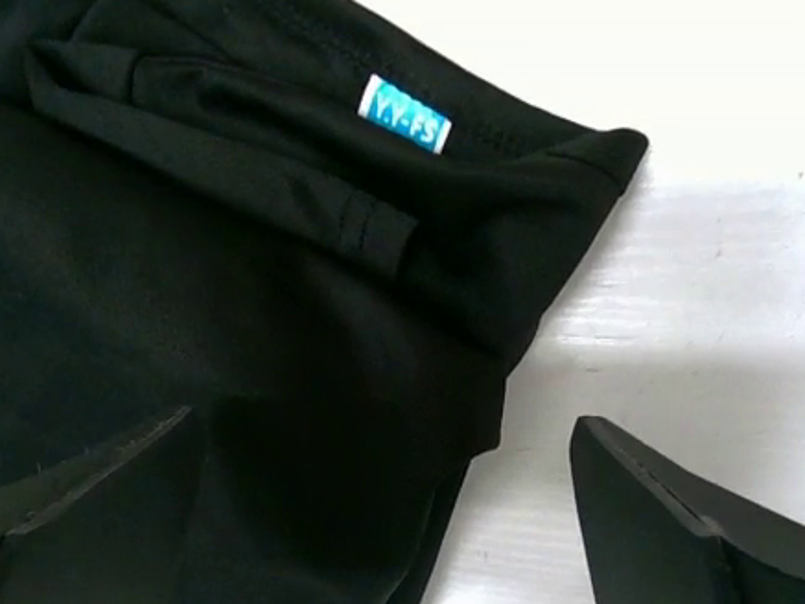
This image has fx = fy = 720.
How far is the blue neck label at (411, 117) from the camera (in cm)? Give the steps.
Real size ≈ 2.6 cm
Edges: (364, 94), (448, 136)
Size in pixels = √((448 - 364)² + (136 - 94)²) = 94 px
Distance from the camera = focal length · real size / size in pixels = 720 · 2.6 / 94 = 19.9 cm
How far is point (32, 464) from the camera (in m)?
0.220
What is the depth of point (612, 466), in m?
0.123
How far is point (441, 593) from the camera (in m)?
0.228
